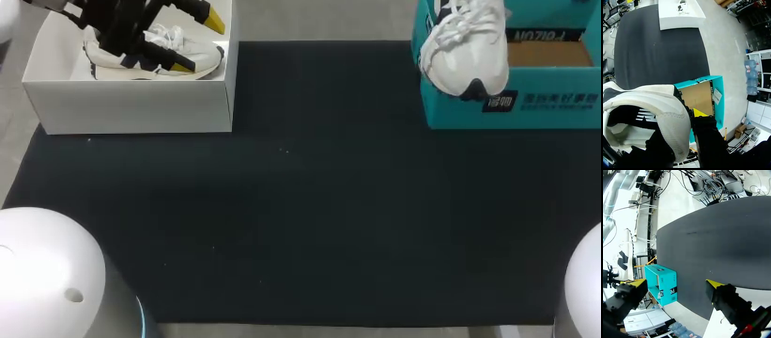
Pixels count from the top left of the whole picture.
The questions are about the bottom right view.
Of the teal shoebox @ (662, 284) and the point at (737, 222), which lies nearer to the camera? point at (737, 222)
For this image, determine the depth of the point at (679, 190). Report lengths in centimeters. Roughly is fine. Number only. 164
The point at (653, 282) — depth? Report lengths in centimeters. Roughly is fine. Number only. 86
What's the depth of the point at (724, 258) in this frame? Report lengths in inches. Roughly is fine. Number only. 13
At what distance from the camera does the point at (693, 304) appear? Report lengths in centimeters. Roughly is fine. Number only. 49
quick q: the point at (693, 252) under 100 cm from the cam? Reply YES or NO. YES
